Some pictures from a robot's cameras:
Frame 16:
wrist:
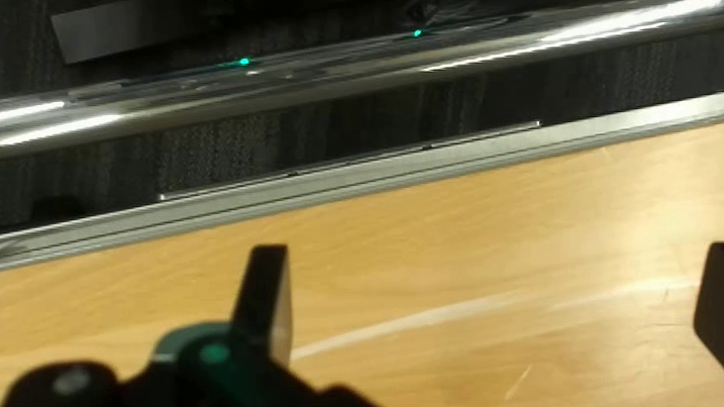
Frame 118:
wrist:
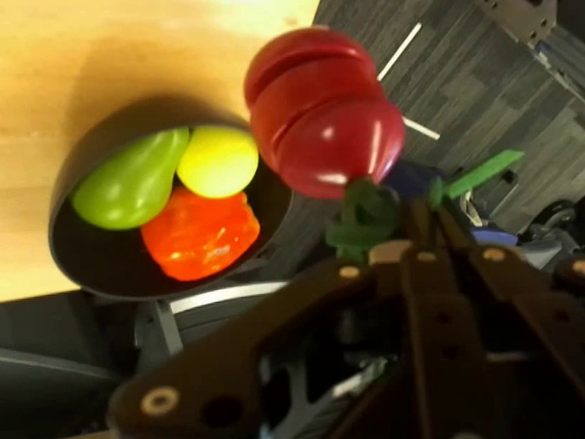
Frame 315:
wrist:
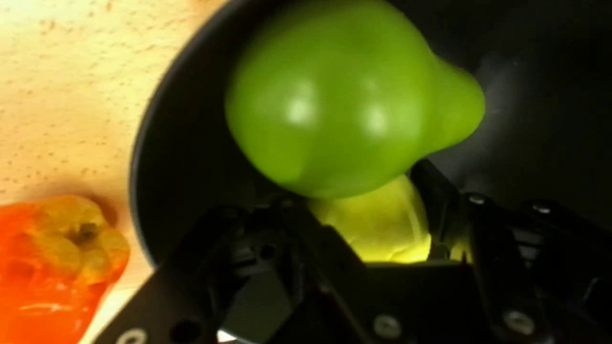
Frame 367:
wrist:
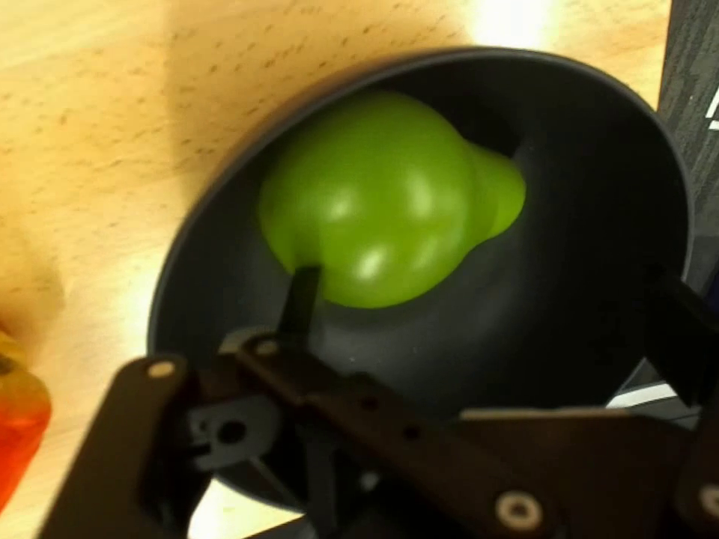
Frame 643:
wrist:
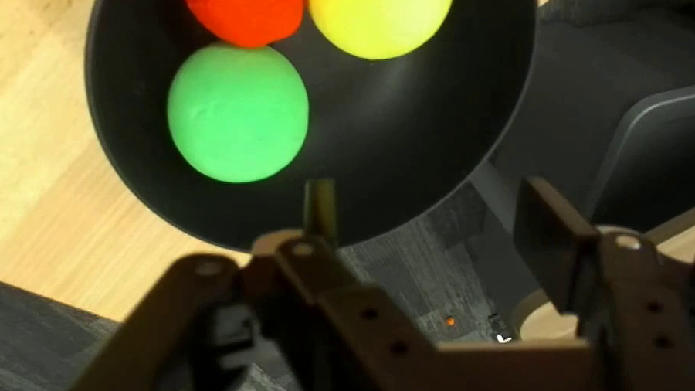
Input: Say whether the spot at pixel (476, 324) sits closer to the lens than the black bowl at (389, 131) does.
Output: No.
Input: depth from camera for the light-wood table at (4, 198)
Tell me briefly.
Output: 27.4 cm from the camera.
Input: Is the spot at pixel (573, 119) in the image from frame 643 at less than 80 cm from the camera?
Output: No.
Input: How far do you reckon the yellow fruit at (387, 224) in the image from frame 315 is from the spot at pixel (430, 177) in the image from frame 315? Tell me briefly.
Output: Around 2.8 cm, point to point.
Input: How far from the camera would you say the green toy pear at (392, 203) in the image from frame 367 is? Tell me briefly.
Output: Around 15.1 cm.
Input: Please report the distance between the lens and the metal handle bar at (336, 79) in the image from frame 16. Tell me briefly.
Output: The metal handle bar at (336, 79) in the image from frame 16 sits about 34.9 cm away.
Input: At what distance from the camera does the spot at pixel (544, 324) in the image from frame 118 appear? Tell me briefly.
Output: I'd estimate 9.0 cm.
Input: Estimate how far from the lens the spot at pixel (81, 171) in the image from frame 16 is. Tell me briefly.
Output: 111.3 cm, roughly.
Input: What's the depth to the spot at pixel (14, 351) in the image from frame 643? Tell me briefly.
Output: Estimated at 155.9 cm.
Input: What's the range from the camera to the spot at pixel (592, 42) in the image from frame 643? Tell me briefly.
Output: The camera is 126.0 cm from the spot at pixel (592, 42) in the image from frame 643.
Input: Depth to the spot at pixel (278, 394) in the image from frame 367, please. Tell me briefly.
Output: Its depth is about 10.2 cm.
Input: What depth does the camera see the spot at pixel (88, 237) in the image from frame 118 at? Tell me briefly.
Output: That's 41.1 cm.
